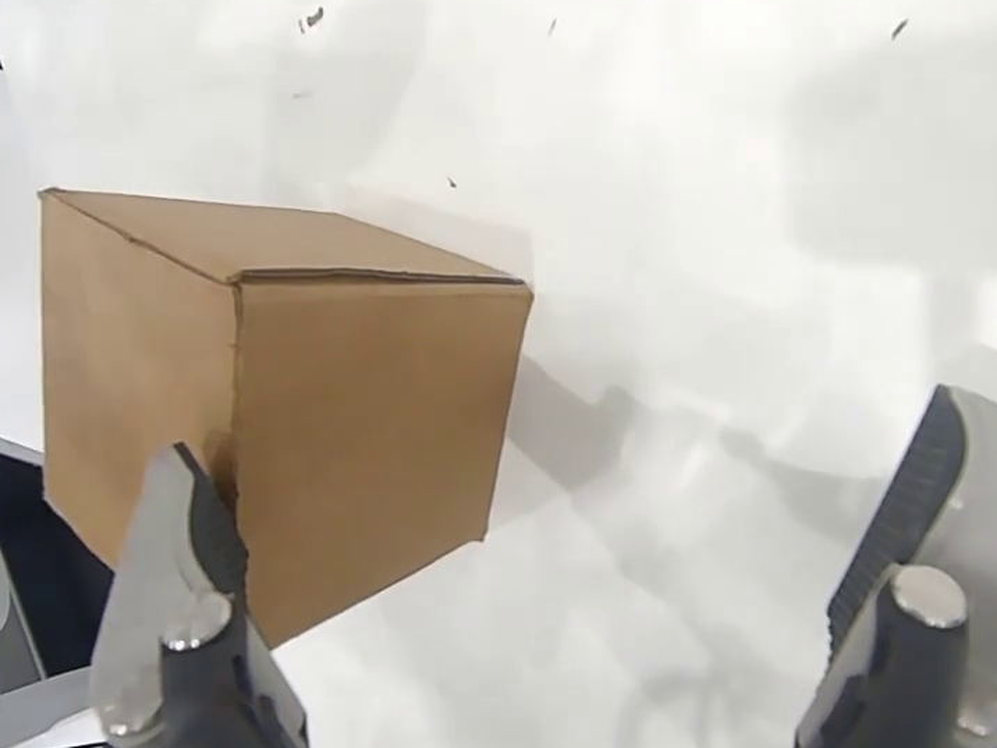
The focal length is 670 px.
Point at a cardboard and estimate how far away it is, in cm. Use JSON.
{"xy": [334, 364], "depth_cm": 12.0}
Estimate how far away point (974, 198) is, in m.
0.11
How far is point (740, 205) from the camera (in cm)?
13.5
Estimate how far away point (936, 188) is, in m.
0.12
